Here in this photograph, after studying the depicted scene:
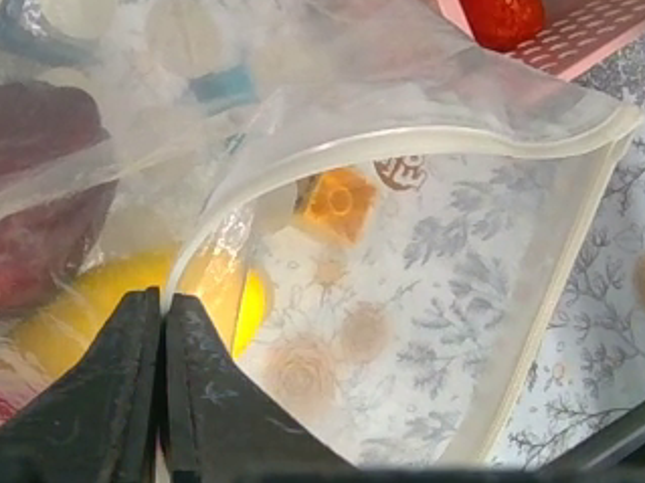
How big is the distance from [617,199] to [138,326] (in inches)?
18.70

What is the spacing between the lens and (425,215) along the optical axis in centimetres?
46.2

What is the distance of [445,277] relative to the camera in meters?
0.47

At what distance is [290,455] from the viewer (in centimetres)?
8.4

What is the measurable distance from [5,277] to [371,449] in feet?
0.79

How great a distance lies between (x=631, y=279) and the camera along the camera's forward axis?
0.56m

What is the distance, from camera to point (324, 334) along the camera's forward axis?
0.43 metres

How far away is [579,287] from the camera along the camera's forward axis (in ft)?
1.74

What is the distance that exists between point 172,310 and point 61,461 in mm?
55

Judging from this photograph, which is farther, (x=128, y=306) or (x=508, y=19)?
(x=508, y=19)

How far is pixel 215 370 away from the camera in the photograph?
104 millimetres

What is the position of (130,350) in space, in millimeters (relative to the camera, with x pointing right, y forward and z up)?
(-24, 109, -14)

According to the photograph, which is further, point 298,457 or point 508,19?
point 508,19

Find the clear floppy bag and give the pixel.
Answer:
(162,51)

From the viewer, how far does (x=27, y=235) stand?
26.0 cm

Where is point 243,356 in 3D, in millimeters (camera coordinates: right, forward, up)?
(-37, 401, -53)

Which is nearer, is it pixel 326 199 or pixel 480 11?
pixel 326 199
